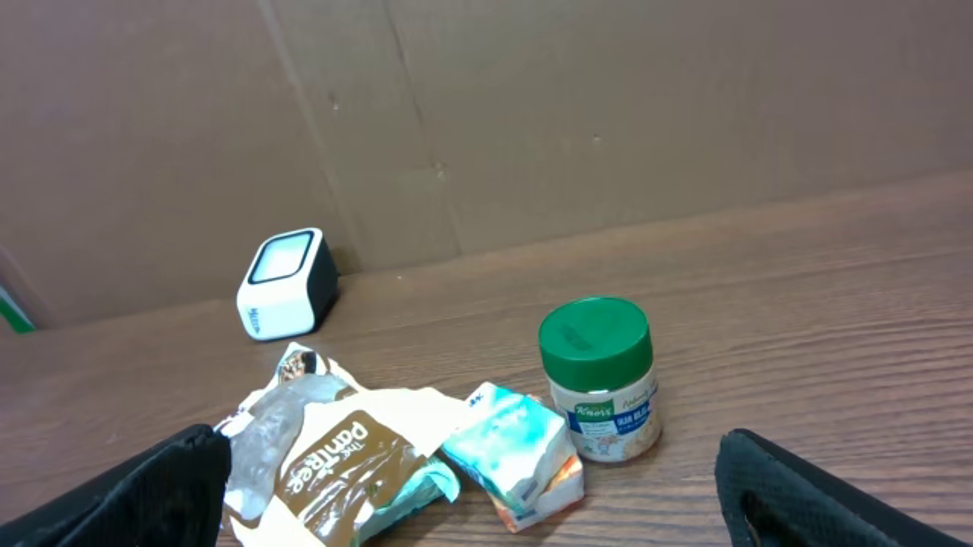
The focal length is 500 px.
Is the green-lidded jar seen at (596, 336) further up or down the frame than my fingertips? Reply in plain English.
The green-lidded jar seen at (596, 336) is further up in the frame.
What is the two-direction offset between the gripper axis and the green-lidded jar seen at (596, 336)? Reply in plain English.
The in-plane displacement from the gripper axis to the green-lidded jar seen at (596, 336) amounts to 6 cm right and 8 cm down.
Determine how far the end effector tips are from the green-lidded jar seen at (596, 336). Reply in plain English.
The straight-line distance between the gripper tips and the green-lidded jar is 20 cm.
